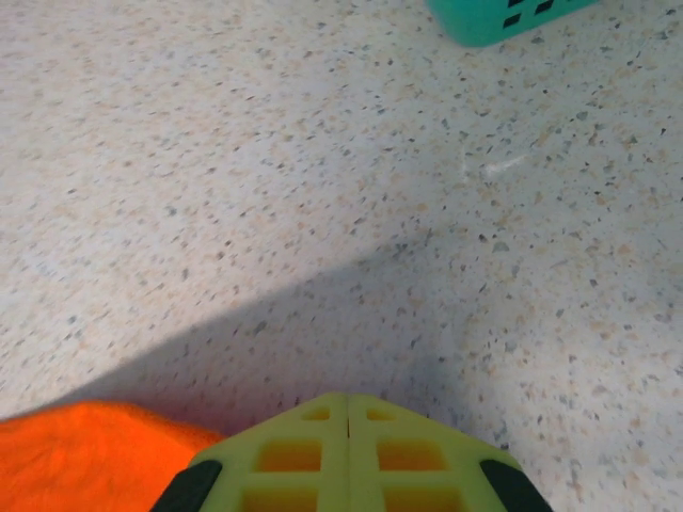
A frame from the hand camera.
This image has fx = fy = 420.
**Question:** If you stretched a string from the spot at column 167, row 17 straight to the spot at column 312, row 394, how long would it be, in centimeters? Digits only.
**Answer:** 20.9

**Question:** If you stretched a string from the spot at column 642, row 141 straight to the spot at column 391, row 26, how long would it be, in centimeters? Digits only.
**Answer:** 10.8

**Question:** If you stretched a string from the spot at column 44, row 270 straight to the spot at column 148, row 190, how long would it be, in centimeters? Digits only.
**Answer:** 7.8

